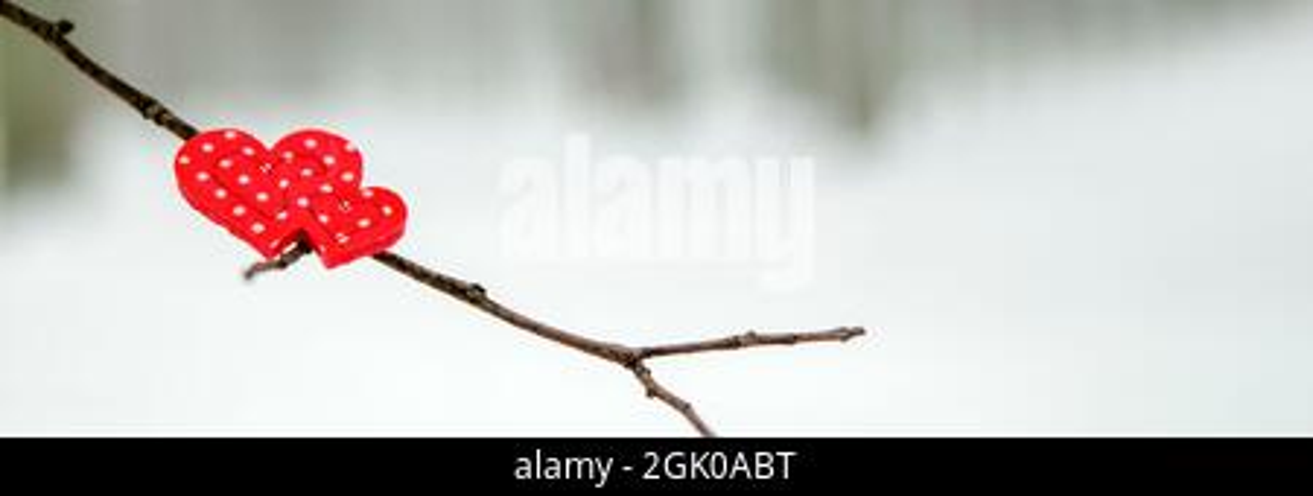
Measured end to end, the felt heart at (290, 194) is approximately 53 mm.
